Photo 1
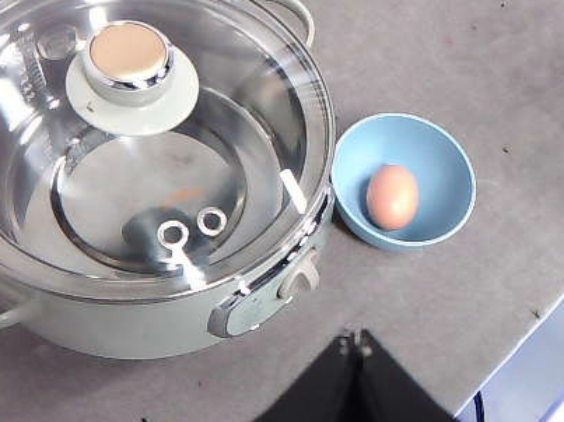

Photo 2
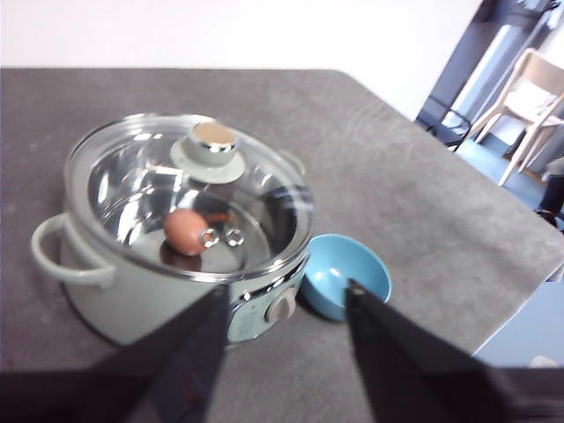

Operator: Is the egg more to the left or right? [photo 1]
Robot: right
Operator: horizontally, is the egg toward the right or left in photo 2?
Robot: left
